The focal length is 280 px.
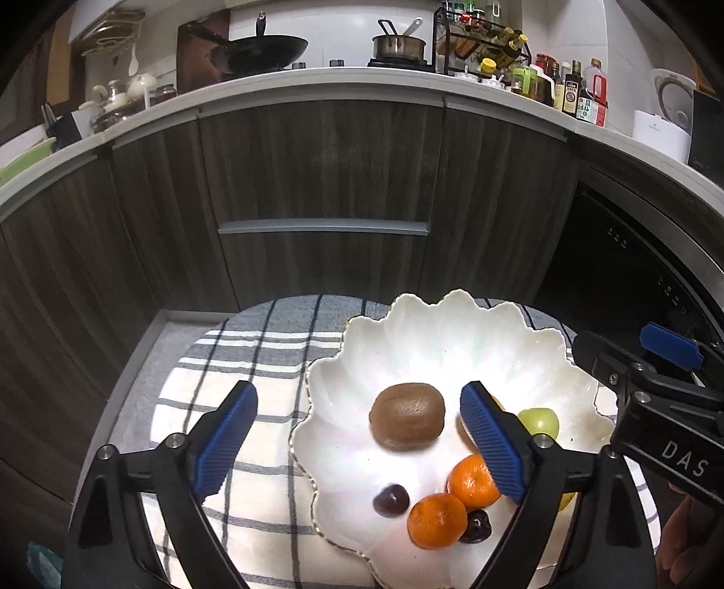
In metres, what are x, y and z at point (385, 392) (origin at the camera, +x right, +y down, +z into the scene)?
(0.022, 0.069, 0.221)

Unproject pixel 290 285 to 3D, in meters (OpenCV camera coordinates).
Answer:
(-0.207, -0.069, 0.827)

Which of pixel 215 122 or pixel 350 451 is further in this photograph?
pixel 215 122

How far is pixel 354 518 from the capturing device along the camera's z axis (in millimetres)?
158

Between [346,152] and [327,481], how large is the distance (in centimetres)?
62.4

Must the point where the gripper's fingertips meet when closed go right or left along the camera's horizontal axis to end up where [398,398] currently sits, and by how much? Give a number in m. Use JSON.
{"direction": "right", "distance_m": 0.032}

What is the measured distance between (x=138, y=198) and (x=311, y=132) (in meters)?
0.569

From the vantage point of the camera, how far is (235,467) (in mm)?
204

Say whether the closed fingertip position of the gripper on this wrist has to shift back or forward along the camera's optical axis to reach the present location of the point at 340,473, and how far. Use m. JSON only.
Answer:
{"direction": "forward", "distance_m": 0.058}

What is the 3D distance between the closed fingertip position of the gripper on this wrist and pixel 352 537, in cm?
11.4

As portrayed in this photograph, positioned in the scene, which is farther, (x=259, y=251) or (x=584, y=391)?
(x=259, y=251)

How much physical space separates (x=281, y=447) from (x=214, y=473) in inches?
7.07

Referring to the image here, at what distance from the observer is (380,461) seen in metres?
0.213

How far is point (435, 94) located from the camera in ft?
1.511

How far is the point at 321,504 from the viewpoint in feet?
0.475

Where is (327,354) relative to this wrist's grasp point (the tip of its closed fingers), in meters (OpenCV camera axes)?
(-0.035, 0.016, 0.177)

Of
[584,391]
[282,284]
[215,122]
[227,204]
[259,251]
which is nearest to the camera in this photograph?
[584,391]

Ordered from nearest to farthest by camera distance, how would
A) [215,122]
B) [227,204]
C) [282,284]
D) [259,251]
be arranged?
[215,122], [227,204], [259,251], [282,284]

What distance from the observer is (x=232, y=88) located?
42.6cm

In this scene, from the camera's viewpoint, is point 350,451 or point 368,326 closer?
point 350,451

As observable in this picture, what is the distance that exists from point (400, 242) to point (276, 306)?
0.452 m

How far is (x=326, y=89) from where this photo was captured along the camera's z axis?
0.463 m

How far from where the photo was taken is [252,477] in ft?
0.655

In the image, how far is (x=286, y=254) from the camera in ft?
2.463

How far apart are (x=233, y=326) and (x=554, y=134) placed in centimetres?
82.4

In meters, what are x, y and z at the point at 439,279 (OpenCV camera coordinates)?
(0.240, -0.085, 0.803)

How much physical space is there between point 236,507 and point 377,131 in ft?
2.244
